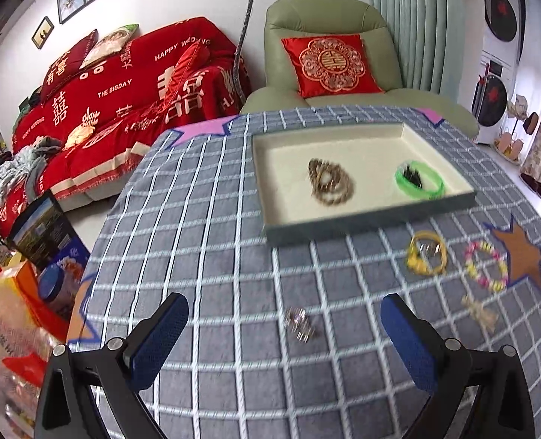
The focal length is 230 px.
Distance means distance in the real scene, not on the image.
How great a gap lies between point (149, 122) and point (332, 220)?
1008 mm

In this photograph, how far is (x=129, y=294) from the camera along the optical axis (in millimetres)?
215

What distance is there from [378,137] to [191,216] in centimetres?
34.5

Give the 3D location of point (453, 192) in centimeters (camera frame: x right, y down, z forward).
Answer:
(26.8, -4.4, 26.1)

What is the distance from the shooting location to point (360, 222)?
0.732ft

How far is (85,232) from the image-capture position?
1.09 metres

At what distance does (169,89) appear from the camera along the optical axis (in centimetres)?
90.9

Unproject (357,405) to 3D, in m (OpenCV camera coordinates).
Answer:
(0.063, 0.140, 0.123)

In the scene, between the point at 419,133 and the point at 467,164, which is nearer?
the point at 467,164

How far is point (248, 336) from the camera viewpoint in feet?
0.58

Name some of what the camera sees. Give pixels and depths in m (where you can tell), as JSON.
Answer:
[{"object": "red embroidered cushion", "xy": [332, 65], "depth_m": 0.867}, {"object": "red printed cover", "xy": [131, 92], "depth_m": 1.175}, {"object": "pale green armchair", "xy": [319, 28]}, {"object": "small silvery clip", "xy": [300, 324], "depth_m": 0.178}, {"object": "checked tablecloth", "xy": [214, 234], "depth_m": 0.262}]

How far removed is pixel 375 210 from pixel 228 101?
2.671 ft

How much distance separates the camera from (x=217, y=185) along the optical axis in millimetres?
329

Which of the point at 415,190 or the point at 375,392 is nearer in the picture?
the point at 375,392

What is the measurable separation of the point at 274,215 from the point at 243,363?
163 mm

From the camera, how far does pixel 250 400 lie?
13.8 cm

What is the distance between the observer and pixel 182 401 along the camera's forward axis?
0.451ft

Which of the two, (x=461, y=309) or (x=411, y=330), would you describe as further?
(x=461, y=309)
